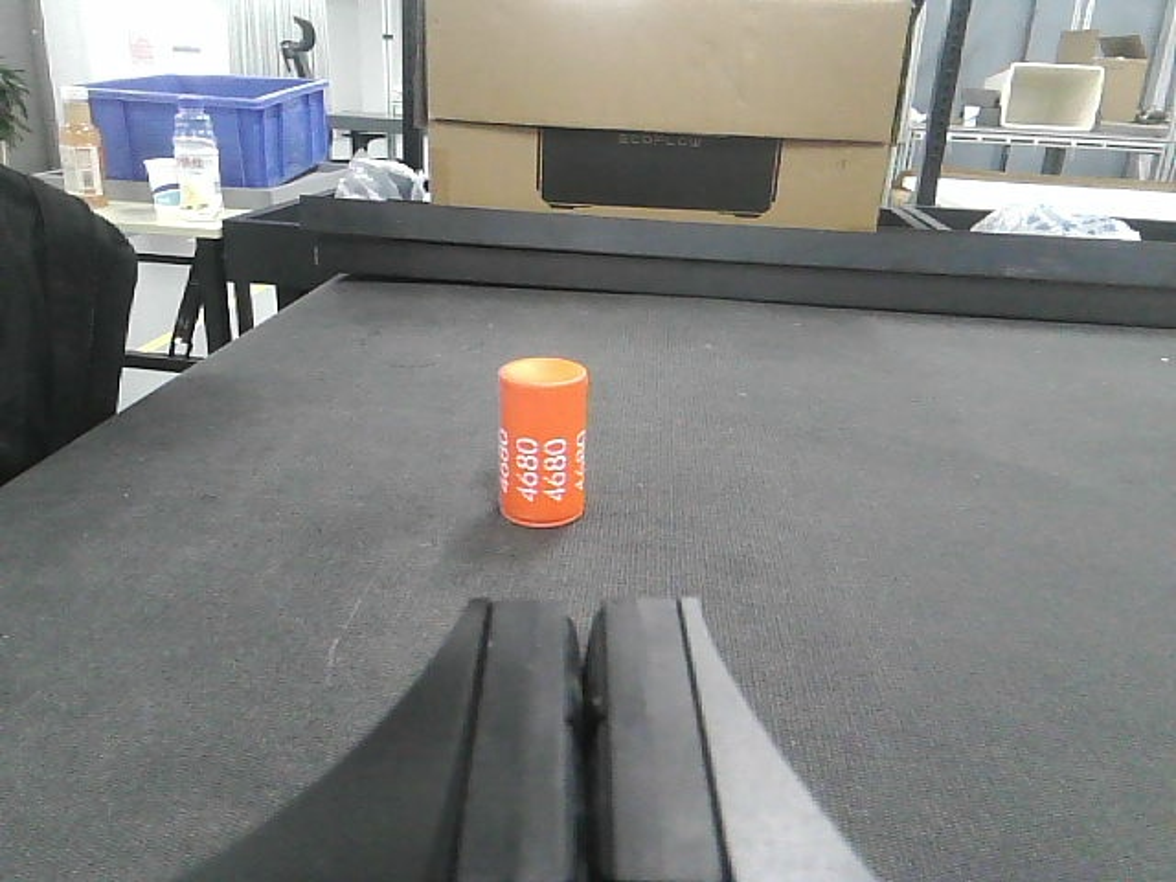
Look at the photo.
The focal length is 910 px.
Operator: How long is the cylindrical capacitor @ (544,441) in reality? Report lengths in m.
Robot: Approximately 0.087 m.
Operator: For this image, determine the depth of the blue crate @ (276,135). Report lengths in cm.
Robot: It's 153.3 cm away.
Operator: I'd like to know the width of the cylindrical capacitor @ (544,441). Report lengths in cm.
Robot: I'd say 4.3 cm.
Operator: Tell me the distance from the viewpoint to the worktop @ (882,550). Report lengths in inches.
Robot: Its depth is about 18.1 in.
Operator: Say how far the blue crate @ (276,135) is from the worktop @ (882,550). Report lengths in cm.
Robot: roughly 135.7 cm
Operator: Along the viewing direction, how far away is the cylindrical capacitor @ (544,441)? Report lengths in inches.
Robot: Estimated at 17.5 in.
